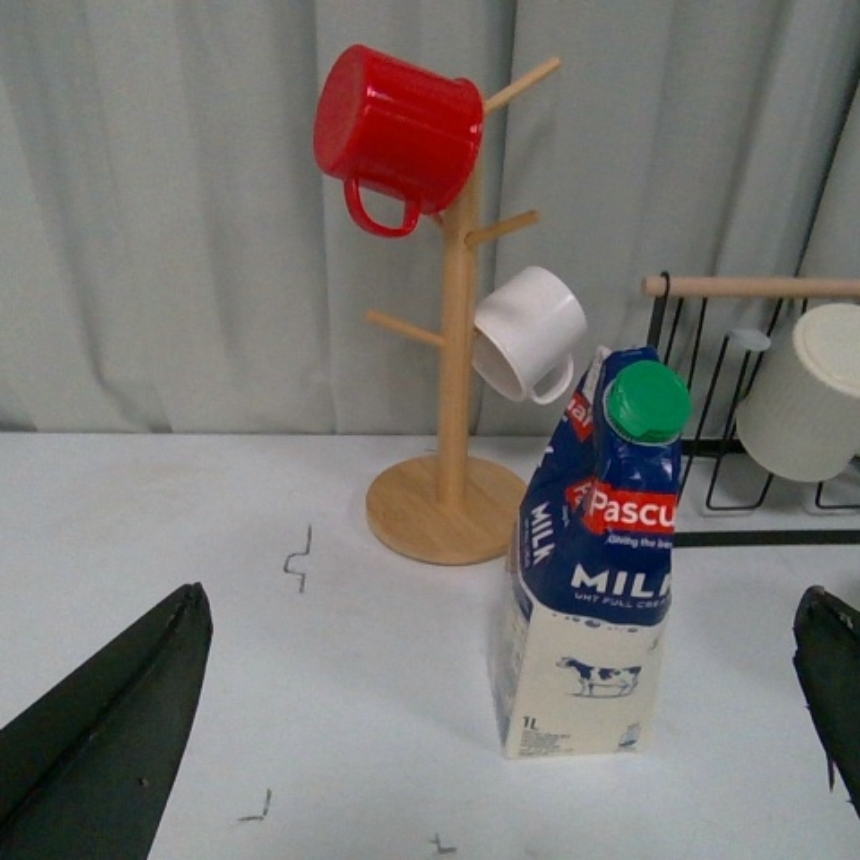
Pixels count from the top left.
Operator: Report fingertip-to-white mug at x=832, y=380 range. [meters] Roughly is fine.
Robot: around 0.39 metres
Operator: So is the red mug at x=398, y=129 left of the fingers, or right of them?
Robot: left
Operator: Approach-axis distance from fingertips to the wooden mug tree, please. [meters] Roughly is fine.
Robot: around 0.35 metres
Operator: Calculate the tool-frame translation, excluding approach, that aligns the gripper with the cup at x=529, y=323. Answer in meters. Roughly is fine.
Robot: right by 0.06 metres, down by 0.10 metres
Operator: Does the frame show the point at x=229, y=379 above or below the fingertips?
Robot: above
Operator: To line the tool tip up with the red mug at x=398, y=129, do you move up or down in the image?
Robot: up
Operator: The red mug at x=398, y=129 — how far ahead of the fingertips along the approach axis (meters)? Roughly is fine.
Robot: around 0.31 metres
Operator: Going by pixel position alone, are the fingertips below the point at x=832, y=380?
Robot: yes
